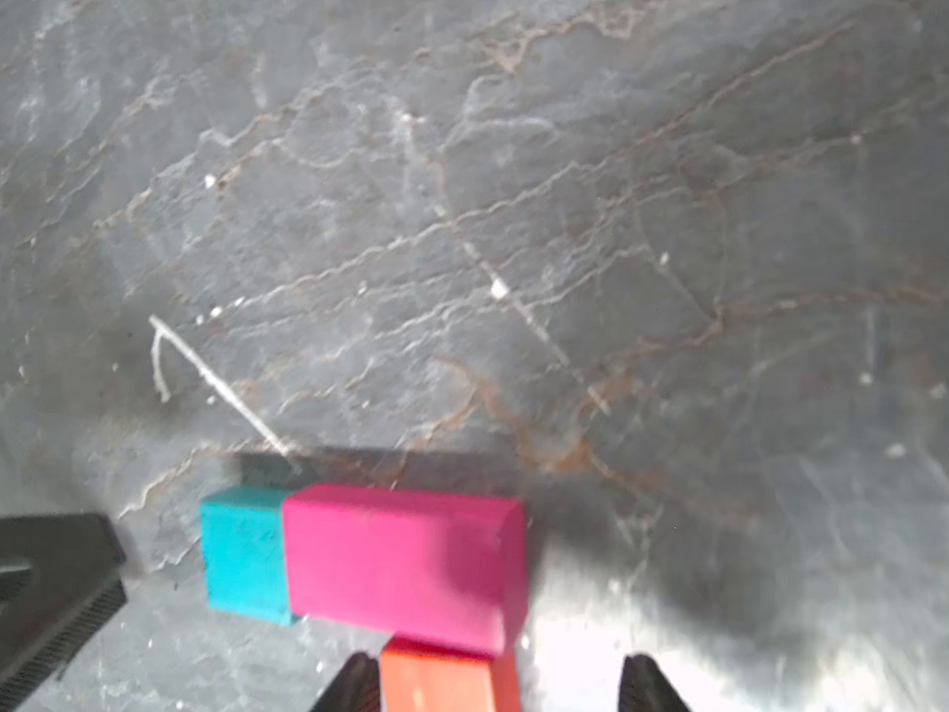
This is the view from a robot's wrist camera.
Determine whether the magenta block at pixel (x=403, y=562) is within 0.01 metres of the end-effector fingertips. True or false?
false

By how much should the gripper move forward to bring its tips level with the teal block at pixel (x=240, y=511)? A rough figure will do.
0.04 metres

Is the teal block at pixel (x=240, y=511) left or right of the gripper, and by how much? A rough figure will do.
left: 0.07 metres

